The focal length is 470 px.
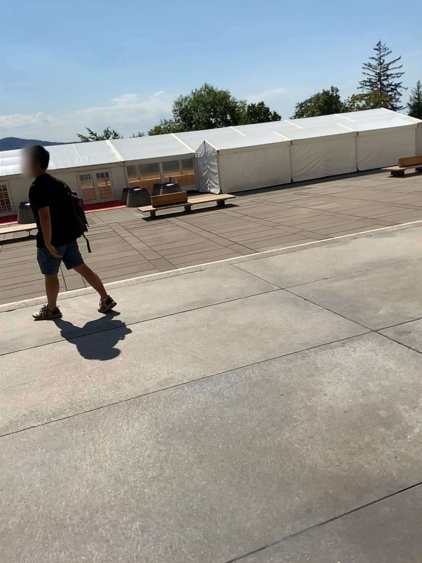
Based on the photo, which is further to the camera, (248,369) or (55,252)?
(55,252)

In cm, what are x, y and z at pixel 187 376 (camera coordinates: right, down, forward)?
(-16, 68, 314)

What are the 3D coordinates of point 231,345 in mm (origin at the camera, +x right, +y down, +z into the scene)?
(157, 530, 3535)

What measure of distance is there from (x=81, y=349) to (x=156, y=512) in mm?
2040

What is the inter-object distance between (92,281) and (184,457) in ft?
8.76

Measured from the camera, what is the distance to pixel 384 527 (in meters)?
1.75

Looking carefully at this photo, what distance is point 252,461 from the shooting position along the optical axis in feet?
7.17

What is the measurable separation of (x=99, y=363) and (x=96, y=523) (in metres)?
1.70

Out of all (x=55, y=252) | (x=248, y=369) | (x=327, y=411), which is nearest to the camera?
(x=327, y=411)

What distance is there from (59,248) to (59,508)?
9.36ft

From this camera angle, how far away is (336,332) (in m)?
3.52

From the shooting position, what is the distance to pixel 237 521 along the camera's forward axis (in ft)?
6.03

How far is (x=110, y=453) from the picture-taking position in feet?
7.86

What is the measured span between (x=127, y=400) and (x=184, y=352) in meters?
0.74

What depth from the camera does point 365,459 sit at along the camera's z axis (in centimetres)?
211

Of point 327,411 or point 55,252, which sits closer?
point 327,411

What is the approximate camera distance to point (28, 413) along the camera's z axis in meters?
2.89

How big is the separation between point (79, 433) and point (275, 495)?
3.95 feet

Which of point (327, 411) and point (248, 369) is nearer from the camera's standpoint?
point (327, 411)

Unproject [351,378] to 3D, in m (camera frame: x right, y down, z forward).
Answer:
(0.86, 0.62, 2.83)

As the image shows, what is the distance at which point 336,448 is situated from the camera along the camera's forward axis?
2.20 m

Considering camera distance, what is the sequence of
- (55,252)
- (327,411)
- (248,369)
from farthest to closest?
(55,252)
(248,369)
(327,411)

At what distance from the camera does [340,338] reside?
3.40 meters
